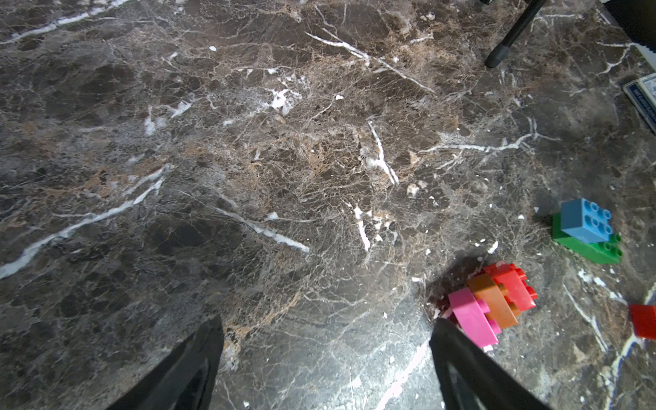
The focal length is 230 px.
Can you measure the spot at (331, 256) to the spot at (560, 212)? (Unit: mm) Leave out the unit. 292
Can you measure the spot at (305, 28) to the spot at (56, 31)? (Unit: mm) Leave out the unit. 231
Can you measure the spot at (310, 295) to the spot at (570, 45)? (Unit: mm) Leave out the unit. 579
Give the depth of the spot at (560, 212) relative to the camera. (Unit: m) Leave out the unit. 0.28
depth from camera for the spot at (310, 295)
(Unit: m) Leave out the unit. 0.19
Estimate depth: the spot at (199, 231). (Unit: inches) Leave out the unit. 7
